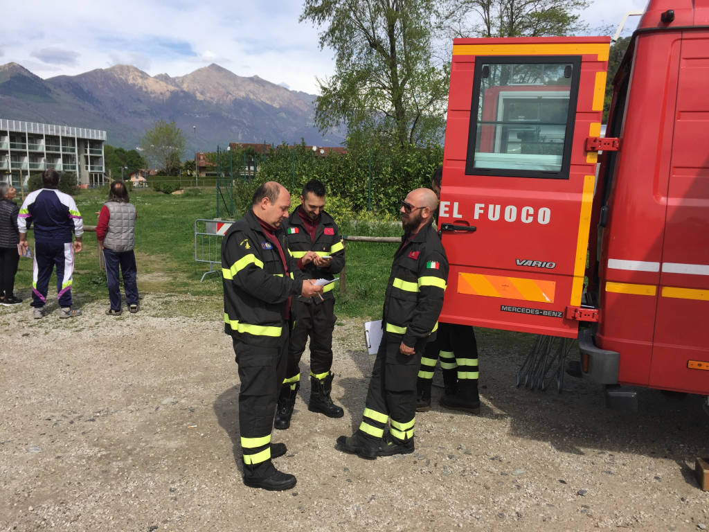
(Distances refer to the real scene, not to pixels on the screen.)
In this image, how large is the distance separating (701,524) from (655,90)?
2.64 metres

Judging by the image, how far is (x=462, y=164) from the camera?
3.92m

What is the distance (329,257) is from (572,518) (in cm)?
247

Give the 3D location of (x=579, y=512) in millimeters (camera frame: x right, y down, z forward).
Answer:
(1374, 1505, 3209)

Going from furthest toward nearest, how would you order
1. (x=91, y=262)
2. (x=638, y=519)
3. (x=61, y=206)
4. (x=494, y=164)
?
(x=91, y=262)
(x=61, y=206)
(x=494, y=164)
(x=638, y=519)

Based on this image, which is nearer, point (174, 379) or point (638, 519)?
point (638, 519)

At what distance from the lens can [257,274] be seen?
3.22m

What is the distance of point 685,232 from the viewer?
130 inches

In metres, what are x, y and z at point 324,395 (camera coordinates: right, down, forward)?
(-0.26, 1.13, 4.56)

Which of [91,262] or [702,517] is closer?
[702,517]

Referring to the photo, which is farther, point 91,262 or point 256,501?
point 91,262

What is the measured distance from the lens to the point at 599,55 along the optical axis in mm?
3566

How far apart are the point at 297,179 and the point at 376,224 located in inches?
150

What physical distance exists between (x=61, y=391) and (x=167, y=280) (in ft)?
16.9

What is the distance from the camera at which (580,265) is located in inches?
146

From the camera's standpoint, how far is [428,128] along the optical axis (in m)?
25.4

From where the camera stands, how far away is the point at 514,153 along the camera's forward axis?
3807 mm

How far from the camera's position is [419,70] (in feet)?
82.7

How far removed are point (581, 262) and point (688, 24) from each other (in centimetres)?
161

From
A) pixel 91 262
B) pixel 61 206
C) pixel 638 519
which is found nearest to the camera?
pixel 638 519

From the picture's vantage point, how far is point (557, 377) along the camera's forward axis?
16.8 ft

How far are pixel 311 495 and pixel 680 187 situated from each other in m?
3.04

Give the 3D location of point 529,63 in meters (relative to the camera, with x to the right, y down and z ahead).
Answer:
(1.24, -1.44, 3.74)
